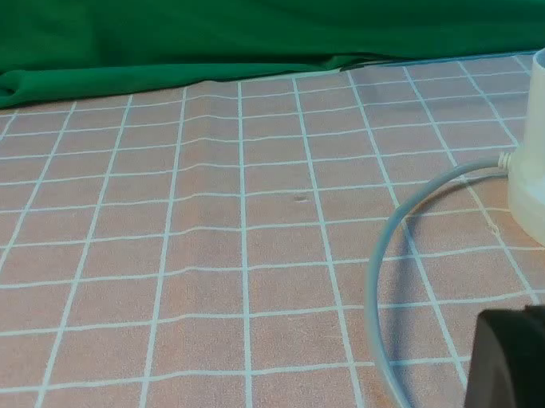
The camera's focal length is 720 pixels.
pixel (141, 43) farther than pixel (373, 182) by: 5.7 inches.
pixel (499, 207) farther than pixel (47, 360) by: 3.1 inches.
depth of pixel (173, 342): 13.8 inches.
pixel (254, 223) → pixel (373, 182) length: 3.2 inches.
